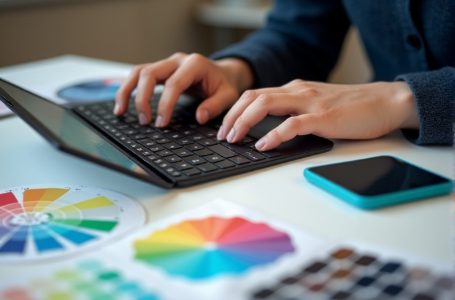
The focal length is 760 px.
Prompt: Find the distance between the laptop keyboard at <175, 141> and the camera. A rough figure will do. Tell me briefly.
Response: Roughly 73 cm.

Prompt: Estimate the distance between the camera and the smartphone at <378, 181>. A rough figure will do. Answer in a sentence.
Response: I'd estimate 61 cm.

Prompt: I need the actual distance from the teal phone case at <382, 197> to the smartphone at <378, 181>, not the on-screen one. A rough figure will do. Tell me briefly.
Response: Close to 3 cm.

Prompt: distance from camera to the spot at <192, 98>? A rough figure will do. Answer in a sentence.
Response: It's about 91 cm away.

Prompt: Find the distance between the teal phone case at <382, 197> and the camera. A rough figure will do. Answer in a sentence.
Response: That's 58 cm.

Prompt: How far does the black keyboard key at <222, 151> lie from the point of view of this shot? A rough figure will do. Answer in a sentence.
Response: It's 69 cm away.

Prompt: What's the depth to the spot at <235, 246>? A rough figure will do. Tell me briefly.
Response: Around 54 cm.

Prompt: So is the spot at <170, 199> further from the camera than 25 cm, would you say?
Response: yes

